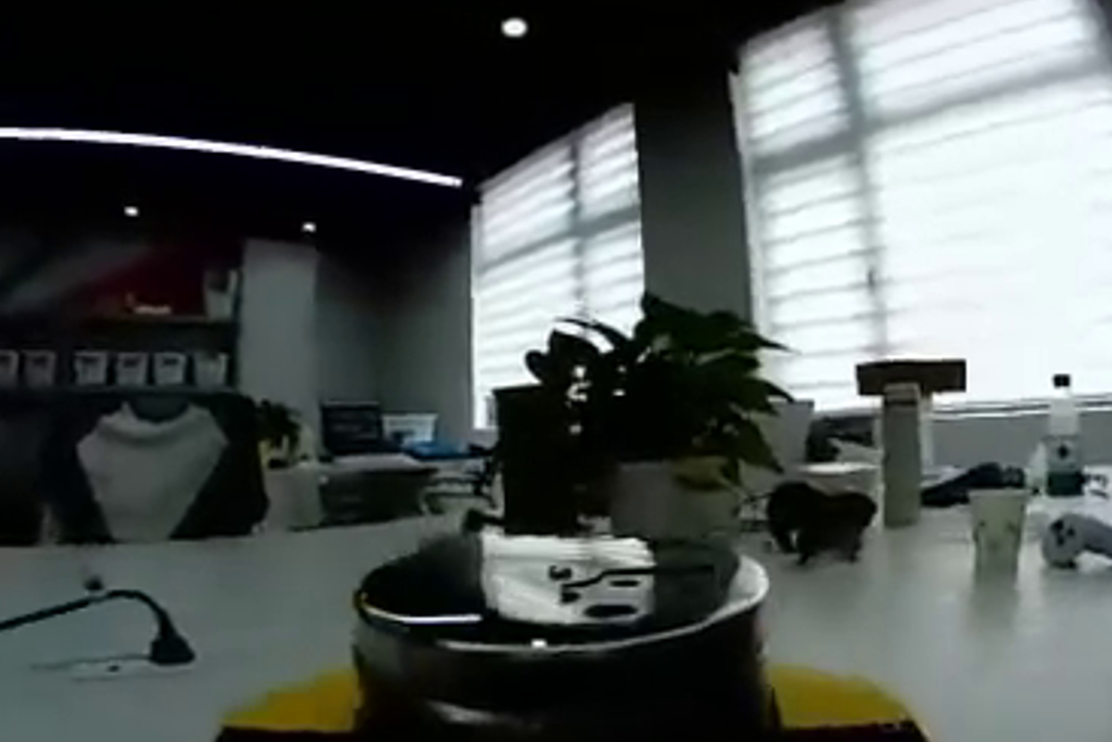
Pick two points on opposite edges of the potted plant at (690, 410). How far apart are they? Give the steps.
True span ≈ 29.8 cm
Opposite edges: (575, 445), (773, 386)
Span in pixels = sqrt((773 - 575)^2 + (445 - 386)^2) = 207 px
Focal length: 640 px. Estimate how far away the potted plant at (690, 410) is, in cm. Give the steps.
Depth = focal length * true span / span in pixels = 640 * 29.8 / 207 = 92.1 cm
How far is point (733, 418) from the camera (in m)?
0.90
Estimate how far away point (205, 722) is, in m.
0.32
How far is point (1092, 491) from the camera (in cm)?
88.6
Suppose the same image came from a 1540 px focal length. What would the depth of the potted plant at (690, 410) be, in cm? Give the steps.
Depth = focal length * true span / span in pixels = 1540 * 29.8 / 207 = 221.7 cm
